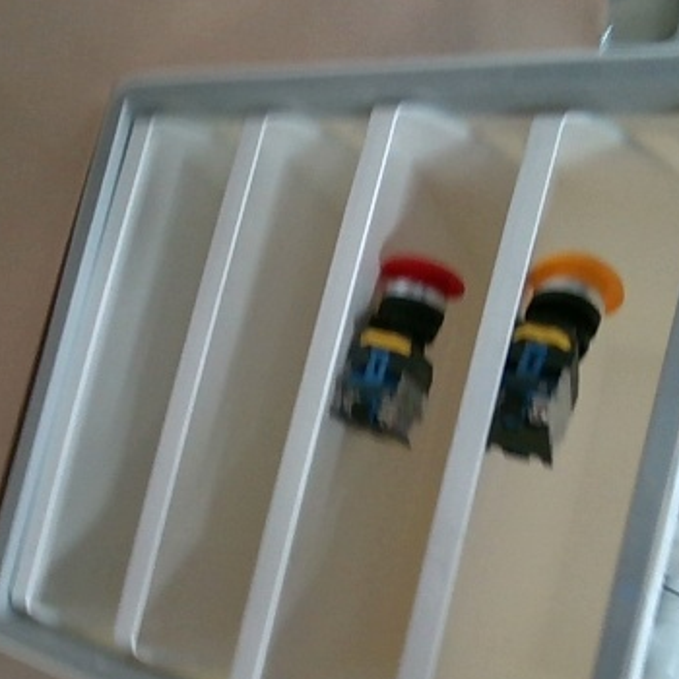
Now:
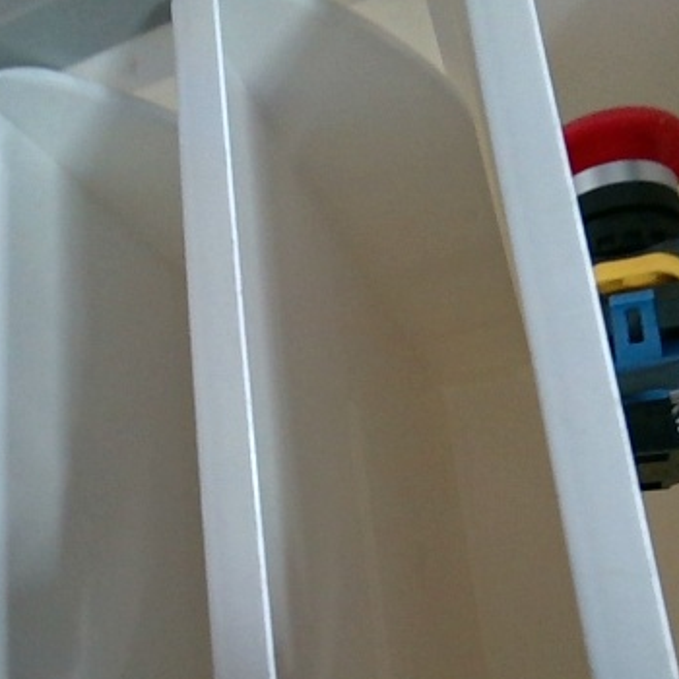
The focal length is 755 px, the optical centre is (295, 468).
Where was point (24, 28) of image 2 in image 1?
[172, 109]
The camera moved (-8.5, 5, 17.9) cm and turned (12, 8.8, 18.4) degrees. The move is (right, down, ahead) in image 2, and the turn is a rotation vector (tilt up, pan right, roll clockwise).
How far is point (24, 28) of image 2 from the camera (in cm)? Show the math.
Match in image 1: (172, 109)
Lens distortion: small
With the camera's turn undone = (172, 109) rotated by (-12, -8.8, -18.4) degrees = (-19, 346)
Disparity in y = 346 - 28 = 318 px
Pixels from centre = 346 - 468 = -122 px
Depth = (focal length · move down - pixels from centre · move ahead) / disparity = (755 · 5 - (-122) · 17.9) / 318 = (3775 - (-2183.8)) / 318 = 5958.8 / 318 = 18.7 cm
